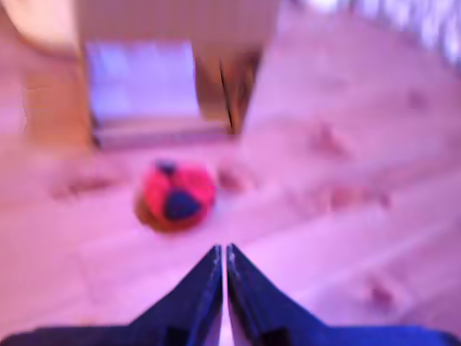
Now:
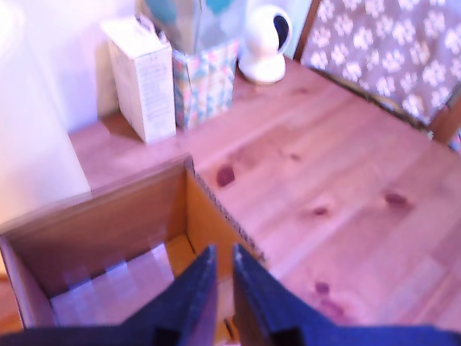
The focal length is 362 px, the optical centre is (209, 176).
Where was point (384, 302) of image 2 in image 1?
[379, 171]
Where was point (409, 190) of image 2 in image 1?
[427, 114]
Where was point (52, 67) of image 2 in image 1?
out of view
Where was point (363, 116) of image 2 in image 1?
[399, 62]
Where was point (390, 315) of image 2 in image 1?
[382, 179]
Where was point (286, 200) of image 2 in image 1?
[310, 92]
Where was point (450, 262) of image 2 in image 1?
[451, 164]
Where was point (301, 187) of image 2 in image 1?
[326, 88]
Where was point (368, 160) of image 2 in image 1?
[395, 88]
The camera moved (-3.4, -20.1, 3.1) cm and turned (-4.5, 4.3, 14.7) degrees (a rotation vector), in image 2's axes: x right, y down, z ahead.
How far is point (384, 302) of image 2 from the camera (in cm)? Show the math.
In image 1: (379, 171)
Lens distortion: small
Corrected for the turn = (379, 171) rotated by (4.5, -4.3, -14.7) degrees = (338, 105)
Parallax in y = 105 − 302 = -197 px
Pixels from centre = 105 − 176 = -71 px
Depth = (focal length × move down − pixels from centre × move ahead) ÷ parallax = (362 × (-20.1) − (-71) × 3.1) ÷ (-197) = (-7276.2 − (-220.1)) ÷ (-197) = -7056.1 ÷ (-197) = 35.8 cm
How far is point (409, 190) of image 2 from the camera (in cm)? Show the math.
In image 1: (427, 114)
Lens distortion: small
Corrected for the turn = (427, 114) rotated by (4.5, -4.3, -14.7) degrees = (370, 38)
Parallax in y = 38 − 190 = -152 px
Pixels from centre = 38 − 176 = -138 px
Depth = (focal length × move down − pixels from centre × move ahead) ÷ parallax = (362 × (-20.1) − (-138) × 3.1) ÷ (-152) = (-7276.2 − (-427.8)) ÷ (-152) = -6848.4 ÷ (-152) = 45.1 cm
